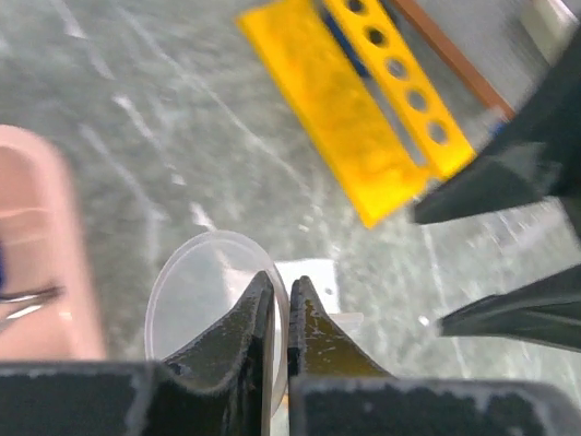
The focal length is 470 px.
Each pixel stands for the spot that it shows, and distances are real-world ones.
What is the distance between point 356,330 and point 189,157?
21.3cm

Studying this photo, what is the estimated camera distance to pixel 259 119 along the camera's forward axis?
1.450 feet

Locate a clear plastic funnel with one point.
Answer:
[200, 291]

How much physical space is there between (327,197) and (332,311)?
0.348 feet

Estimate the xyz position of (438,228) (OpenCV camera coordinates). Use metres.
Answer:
(0.149, 0.011, 0.469)

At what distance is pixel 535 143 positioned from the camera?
0.669 feet

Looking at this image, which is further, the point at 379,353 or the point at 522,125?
the point at 379,353

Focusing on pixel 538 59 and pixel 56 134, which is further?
pixel 538 59

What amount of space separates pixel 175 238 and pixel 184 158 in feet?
0.23

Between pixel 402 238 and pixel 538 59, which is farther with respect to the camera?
pixel 538 59

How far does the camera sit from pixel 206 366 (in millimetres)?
78

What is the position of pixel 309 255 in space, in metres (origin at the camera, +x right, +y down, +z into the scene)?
(0.018, 0.034, 0.425)

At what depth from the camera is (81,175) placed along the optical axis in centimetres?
38.8

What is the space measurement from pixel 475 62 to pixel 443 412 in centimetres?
56.8

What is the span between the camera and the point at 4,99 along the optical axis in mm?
385

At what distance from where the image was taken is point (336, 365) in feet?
0.26

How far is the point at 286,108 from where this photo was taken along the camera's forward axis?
45.3 cm

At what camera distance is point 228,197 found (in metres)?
0.42
